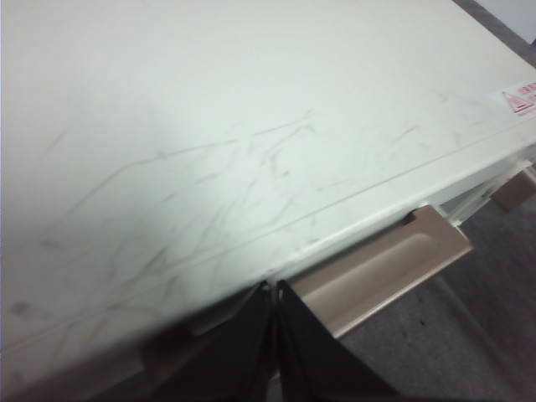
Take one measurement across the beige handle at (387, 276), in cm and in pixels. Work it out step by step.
Actual size ~ 2.3 cm
Opposite edges: (367, 244), (400, 295)
Size in pixels = sqrt((400 - 367)**2 + (295 - 244)**2) = 61 px
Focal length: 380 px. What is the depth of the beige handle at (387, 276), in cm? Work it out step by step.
Distance from the camera = focal length * actual size / size in pixels = 380 * 2.3 / 61 = 14.3 cm
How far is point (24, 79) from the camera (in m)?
0.15
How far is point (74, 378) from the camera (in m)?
0.11
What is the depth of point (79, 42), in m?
0.17
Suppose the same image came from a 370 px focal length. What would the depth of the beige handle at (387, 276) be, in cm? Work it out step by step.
Distance from the camera = focal length * actual size / size in pixels = 370 * 2.3 / 61 = 14.0 cm
